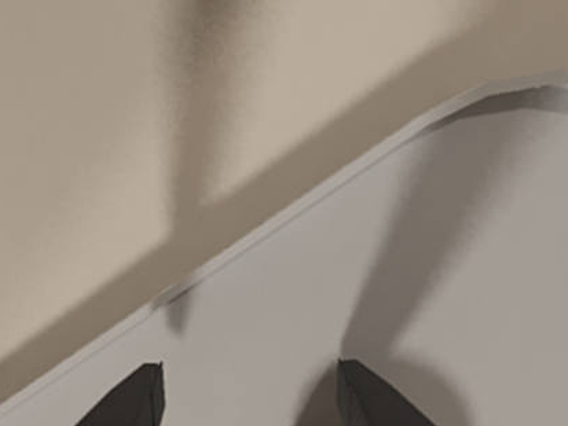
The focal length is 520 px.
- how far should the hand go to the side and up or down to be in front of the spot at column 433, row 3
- 2 in right, then 4 in up
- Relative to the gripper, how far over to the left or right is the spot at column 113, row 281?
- 2 in left
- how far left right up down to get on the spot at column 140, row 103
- 1 in left, then 3 in up
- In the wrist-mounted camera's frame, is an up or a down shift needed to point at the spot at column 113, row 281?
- Up
